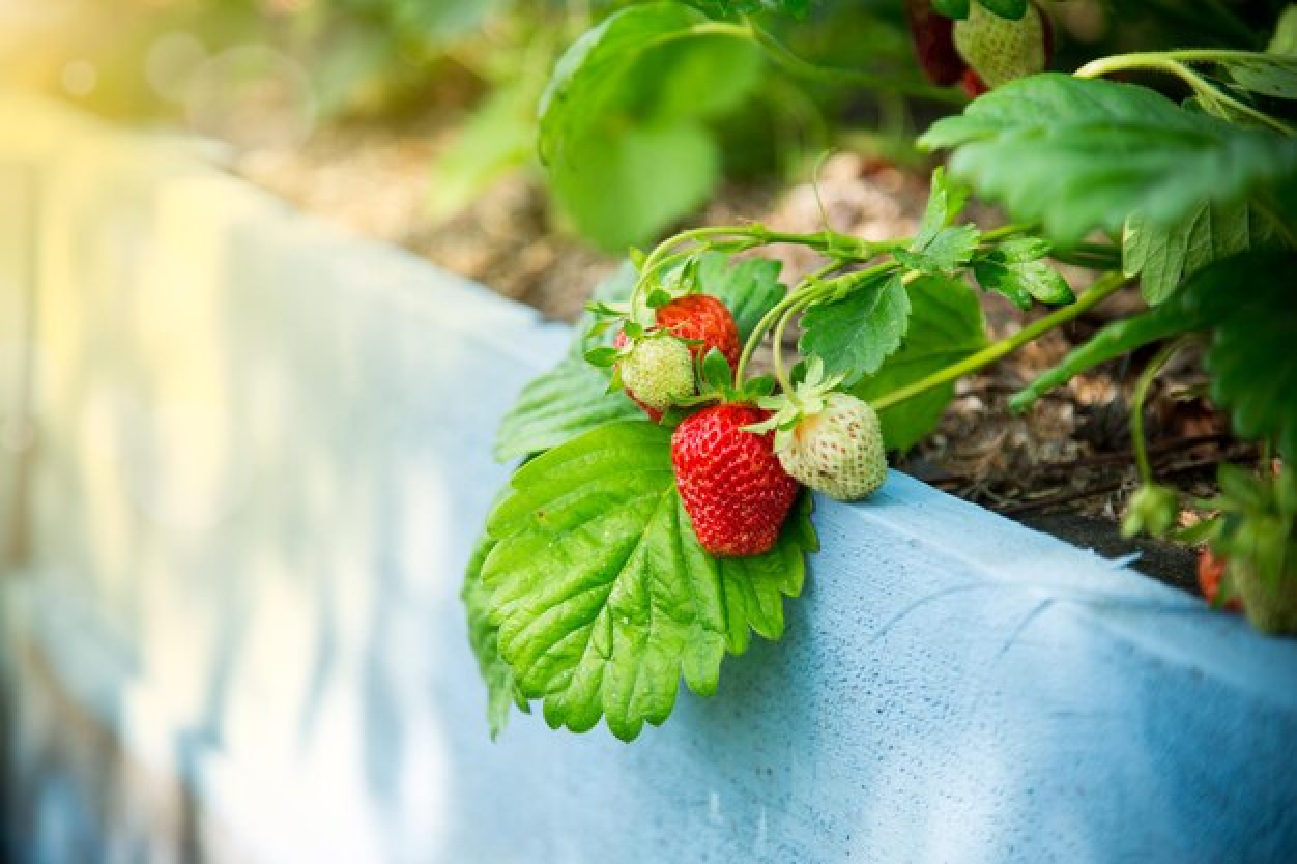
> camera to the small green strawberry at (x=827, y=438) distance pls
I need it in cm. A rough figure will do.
Relative to the camera, the small green strawberry at (x=827, y=438) sits at a depth of 50 cm.
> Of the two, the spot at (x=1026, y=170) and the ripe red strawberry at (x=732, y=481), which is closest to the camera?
Of the spot at (x=1026, y=170) and the ripe red strawberry at (x=732, y=481), nearest the camera position is the spot at (x=1026, y=170).
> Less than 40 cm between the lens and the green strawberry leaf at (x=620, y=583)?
No.
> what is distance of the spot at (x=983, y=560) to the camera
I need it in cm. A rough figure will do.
The spot at (x=983, y=560) has a depth from the camera of 50 cm.
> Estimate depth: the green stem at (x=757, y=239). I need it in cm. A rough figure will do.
Seen from the camera, the green stem at (x=757, y=239) lies at a depth of 53 cm.
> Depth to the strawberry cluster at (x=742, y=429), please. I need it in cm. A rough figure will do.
The strawberry cluster at (x=742, y=429) appears at a camera distance of 51 cm.
